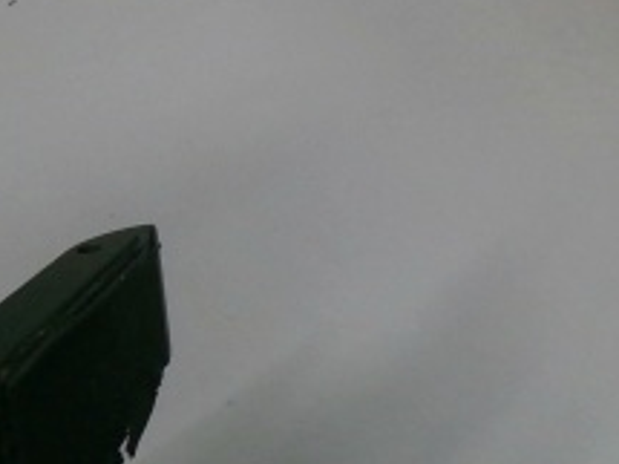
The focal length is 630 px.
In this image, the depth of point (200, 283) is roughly 151 millimetres.
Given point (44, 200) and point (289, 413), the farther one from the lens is point (44, 200).
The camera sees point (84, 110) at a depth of 184 millimetres.
